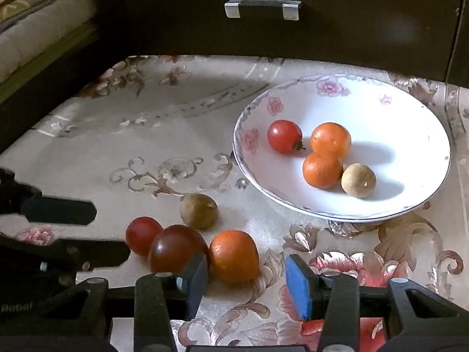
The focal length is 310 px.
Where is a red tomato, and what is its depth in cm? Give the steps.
Pixel: (284, 136)
Endpoints: (267, 137), (302, 137)
Size in the image = 302 - 267 = 35 px
Physical size: about 3.0 cm
Distance from the camera = focal length * physical size / size in the image = 310 * 3.0 / 35 = 26.6 cm
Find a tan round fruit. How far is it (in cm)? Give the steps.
Pixel: (358, 179)
Endpoints: (354, 197), (363, 164)
Size in the image = sqrt((363 - 354)^2 + (197 - 164)^2) = 34 px
Physical size: about 2.5 cm
Distance from the camera = focal length * physical size / size in the image = 310 * 2.5 / 34 = 22.8 cm
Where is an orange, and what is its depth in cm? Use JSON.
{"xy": [234, 256], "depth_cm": 18.8}
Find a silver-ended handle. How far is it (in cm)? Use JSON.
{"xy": [262, 8], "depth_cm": 31.8}
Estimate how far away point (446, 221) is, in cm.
21.0
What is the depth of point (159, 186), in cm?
27.7
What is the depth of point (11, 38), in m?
0.289
